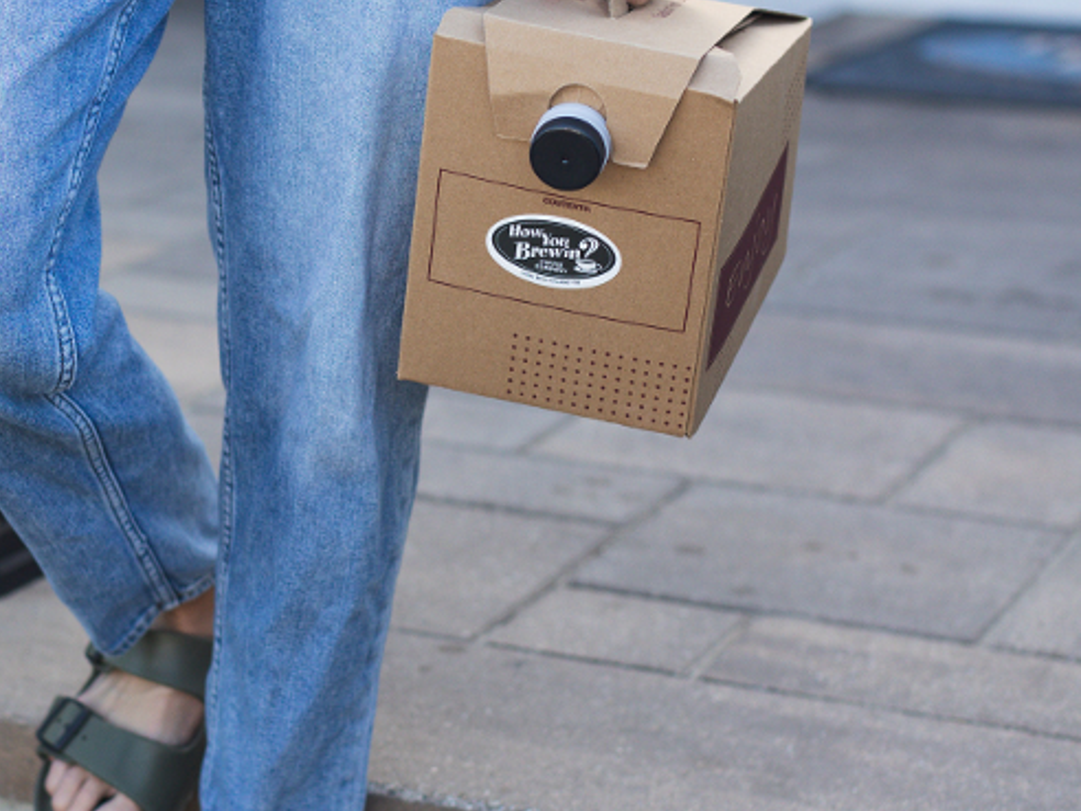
[INFO] camera-nearest of the green sandal located at (126,757) and the box flap: the box flap
[INFO] Distance (the spot at pixel (368,106), the box flap located at (598,58)): 16 centimetres
[INFO] the spot at pixel (1027,730) vs the spot at pixel (368,106) depth delta: 38 centimetres
[INFO] the spot at pixel (596,653) vs the brown cardboard box located at (616,238) farther: the spot at pixel (596,653)
[INFO] the spot at pixel (581,484) depth estimate: 285 centimetres
